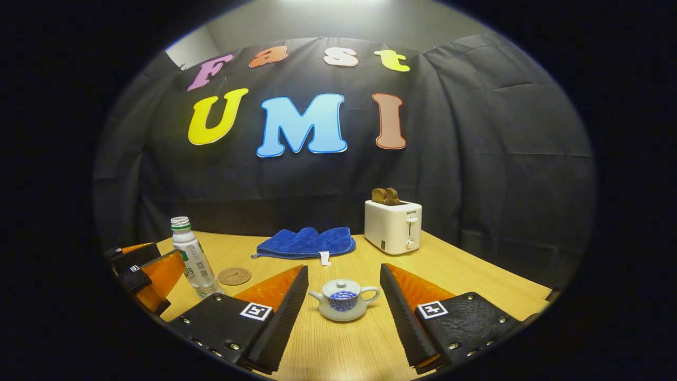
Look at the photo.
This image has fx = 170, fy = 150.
[request] Is the round brown coaster seen at x=234, y=275 nearer than 0.7 m to the camera or not? Reply YES or NO.
[reply] YES.
[request] Give an estimate of the distance between the small white teapot seen at x=344, y=300 and pixel x=413, y=131. Reply in plain English.
[reply] roughly 0.900 m
[request] So how far away from us is the small white teapot seen at x=344, y=300 in this picture? Reply in plain English.
[reply] The camera is 0.201 m from the small white teapot seen at x=344, y=300.
[request] Is distance camera to the white toaster seen at x=392, y=225 smaller than 0.8 m? Reply YES or NO.
[reply] YES.
[request] Could you estimate how far the crumpled blue cloth seen at x=307, y=242 is from the camera? Reply in plain English.
[reply] Roughly 0.528 m from the viewpoint.
[request] Determine whether pixel x=461, y=217 is located at a distance greater than 0.9 m from the camera. Reply YES or NO.
[reply] NO.
[request] Depth-wise, pixel x=279, y=175 or pixel x=277, y=240: which comes first? Reply in plain English.
[reply] I'd say pixel x=277, y=240.
[request] Looking at this photo, would you say pixel x=329, y=99 is nearer to the camera than pixel x=465, y=262? Reply YES or NO.
[reply] NO.
